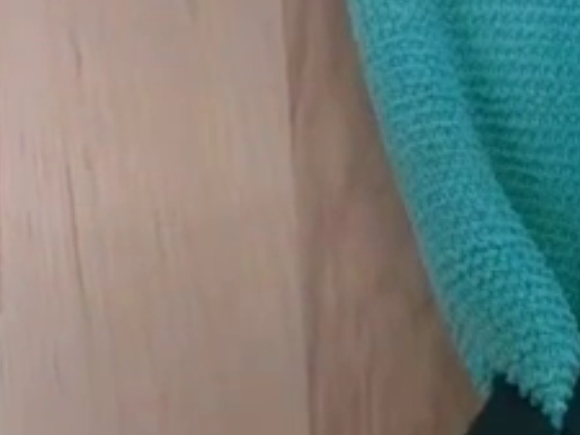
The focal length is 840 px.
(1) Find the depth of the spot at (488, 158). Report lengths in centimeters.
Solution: 10.2 cm
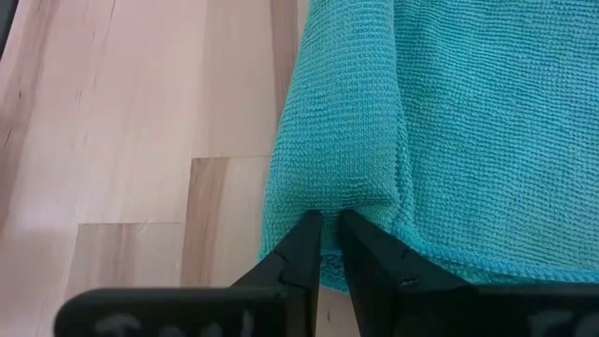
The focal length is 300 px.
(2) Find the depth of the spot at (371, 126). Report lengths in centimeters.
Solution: 9.9 cm
